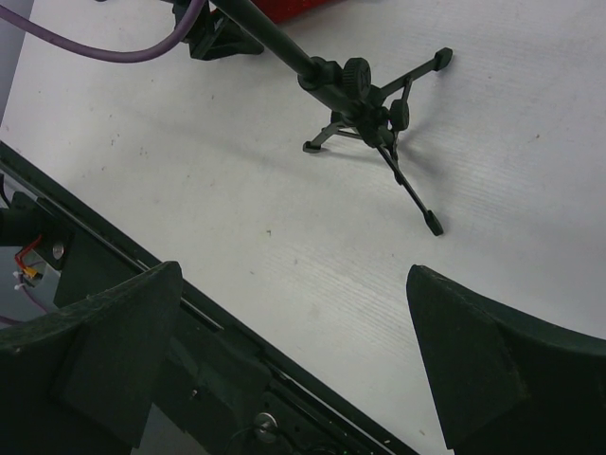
Operator: Robot self-check: advance 5 centimeters in gripper direction; still short of the tripod stand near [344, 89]?
Robot: yes
Operator: Where's the tripod stand relative to the claw, left or right?
Robot: right
